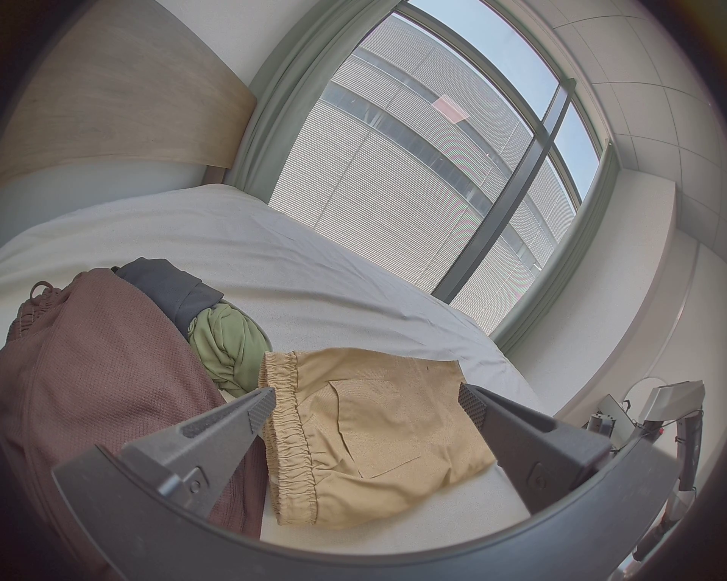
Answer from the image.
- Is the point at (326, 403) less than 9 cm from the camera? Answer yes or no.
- no
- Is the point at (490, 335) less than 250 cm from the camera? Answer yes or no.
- yes
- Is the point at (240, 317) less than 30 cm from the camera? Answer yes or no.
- yes
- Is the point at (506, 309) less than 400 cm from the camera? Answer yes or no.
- yes
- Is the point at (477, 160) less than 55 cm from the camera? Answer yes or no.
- no
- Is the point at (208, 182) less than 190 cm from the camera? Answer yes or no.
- yes
